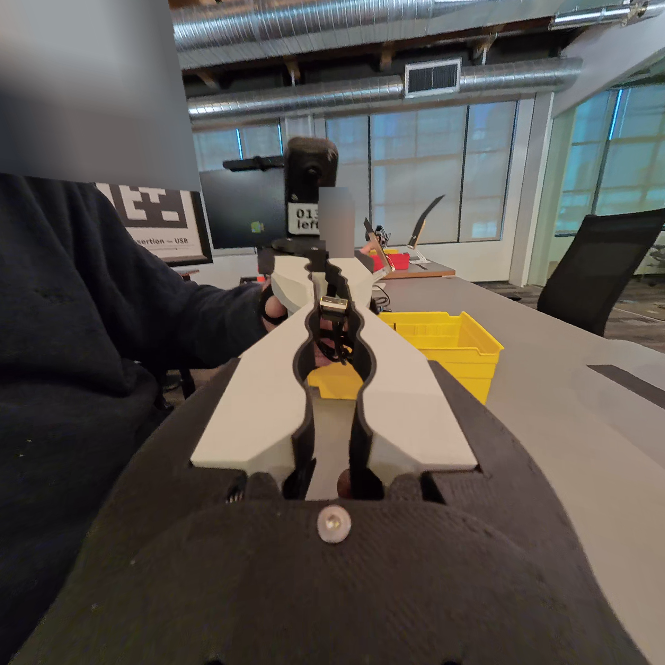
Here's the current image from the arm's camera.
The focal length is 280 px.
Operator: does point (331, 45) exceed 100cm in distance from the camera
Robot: Yep.
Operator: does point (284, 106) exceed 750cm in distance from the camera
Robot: Nope.
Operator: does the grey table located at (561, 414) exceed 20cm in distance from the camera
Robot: Yep.
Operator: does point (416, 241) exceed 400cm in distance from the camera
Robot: Nope.
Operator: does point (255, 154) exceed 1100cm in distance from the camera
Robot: Nope.
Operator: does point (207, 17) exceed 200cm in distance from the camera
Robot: Yep.
